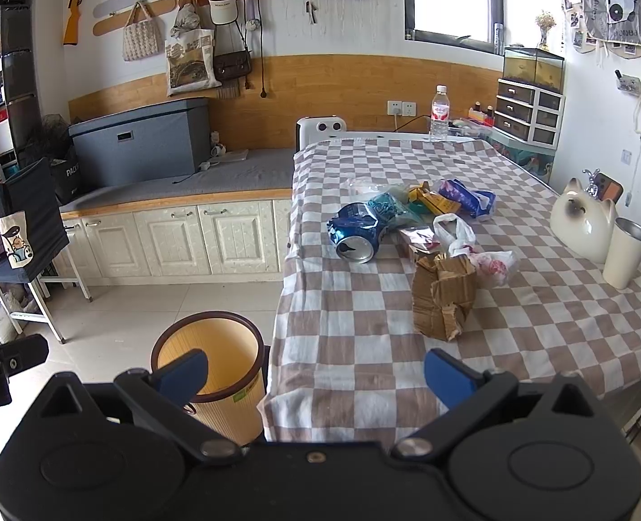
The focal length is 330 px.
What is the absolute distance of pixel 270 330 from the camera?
1385 millimetres

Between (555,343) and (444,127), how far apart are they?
893mm

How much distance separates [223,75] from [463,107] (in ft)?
4.498

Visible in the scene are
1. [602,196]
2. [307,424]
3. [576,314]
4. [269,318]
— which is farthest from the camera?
[269,318]

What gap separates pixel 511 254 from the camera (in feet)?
1.149

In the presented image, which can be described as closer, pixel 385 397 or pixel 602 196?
pixel 385 397

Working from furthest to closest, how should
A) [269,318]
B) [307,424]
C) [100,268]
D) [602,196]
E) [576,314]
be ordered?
[100,268] → [269,318] → [602,196] → [576,314] → [307,424]

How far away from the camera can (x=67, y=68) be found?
1.421m

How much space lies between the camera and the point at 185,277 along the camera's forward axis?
1634 mm

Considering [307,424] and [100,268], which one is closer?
[307,424]

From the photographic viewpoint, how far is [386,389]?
291 mm

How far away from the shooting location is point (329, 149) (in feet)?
3.232

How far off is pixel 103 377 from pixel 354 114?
71.62 inches

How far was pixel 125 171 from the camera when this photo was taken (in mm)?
1488

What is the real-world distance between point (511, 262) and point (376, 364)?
198 mm

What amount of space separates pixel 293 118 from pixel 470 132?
3.133 ft

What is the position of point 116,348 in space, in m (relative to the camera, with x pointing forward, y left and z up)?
(1.275, 0.920, -0.389)

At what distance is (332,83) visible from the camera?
165.9 centimetres

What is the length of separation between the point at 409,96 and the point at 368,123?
292 millimetres

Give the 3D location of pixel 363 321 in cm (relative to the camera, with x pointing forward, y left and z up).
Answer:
(37.3, -4.9, -6.9)

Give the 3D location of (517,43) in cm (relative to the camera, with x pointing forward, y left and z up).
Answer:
(129.2, -105.6, 117.7)

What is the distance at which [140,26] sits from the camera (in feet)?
4.382

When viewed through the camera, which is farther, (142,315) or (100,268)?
(100,268)
